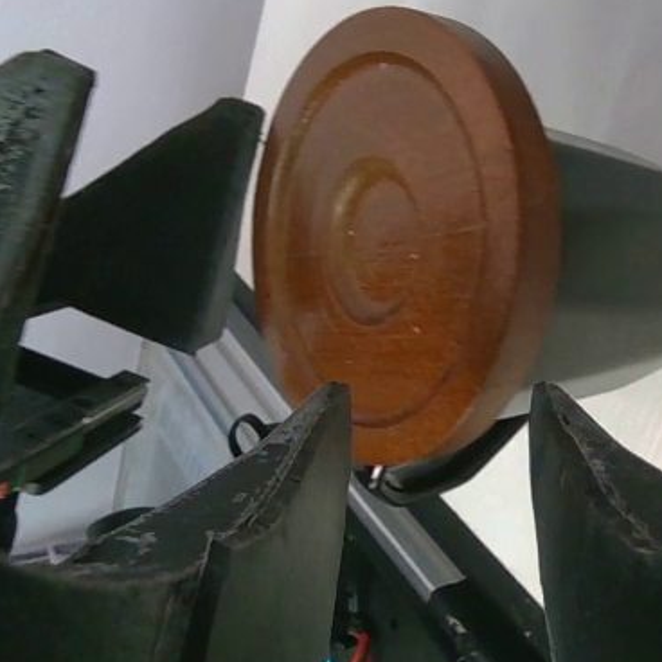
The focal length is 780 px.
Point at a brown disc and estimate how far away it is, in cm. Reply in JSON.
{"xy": [407, 180], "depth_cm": 17.8}
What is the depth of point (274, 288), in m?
0.222
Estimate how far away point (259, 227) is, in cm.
22.7
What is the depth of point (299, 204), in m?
0.213
